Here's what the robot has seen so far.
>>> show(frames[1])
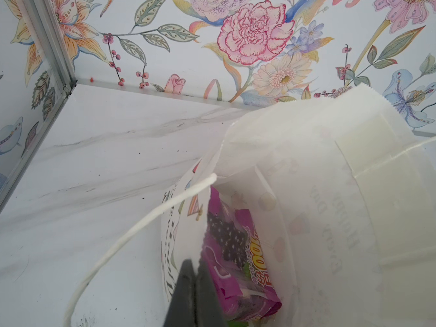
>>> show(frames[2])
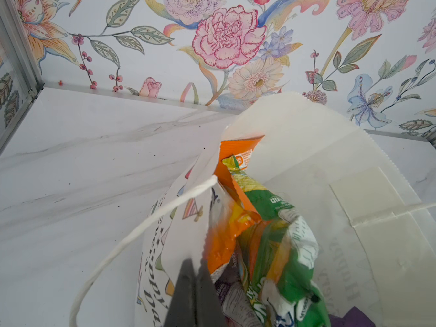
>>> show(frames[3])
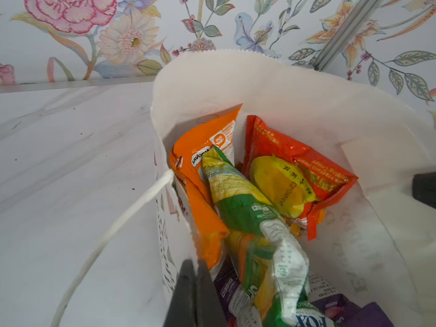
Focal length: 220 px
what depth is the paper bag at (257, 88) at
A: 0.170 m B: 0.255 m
A
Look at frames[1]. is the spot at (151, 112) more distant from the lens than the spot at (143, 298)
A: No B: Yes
B
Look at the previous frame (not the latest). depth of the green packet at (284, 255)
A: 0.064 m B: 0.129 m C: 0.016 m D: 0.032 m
B
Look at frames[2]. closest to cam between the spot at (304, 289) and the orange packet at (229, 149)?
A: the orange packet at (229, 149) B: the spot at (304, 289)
B
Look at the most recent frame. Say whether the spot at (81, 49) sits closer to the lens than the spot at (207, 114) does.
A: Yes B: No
B
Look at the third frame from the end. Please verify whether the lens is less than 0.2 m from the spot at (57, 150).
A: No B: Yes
A
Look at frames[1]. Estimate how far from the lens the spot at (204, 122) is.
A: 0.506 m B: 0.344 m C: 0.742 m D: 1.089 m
A
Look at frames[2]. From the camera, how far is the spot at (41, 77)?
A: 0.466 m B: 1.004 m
A
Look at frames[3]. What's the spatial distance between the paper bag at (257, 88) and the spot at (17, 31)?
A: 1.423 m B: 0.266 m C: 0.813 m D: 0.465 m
D
